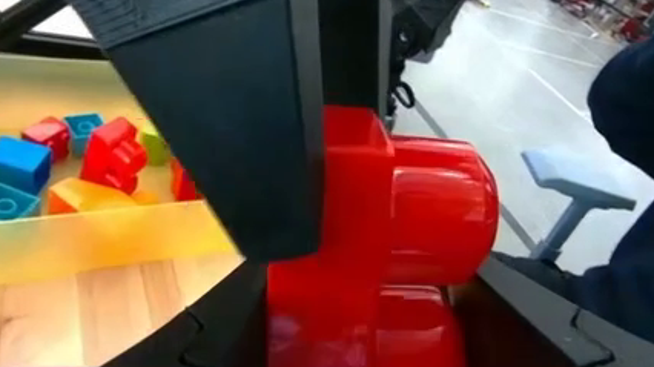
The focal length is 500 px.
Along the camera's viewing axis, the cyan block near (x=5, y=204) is 34.7cm out.
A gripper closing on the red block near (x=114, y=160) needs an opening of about 4.3cm.
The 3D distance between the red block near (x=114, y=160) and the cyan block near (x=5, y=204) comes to 7.9cm.
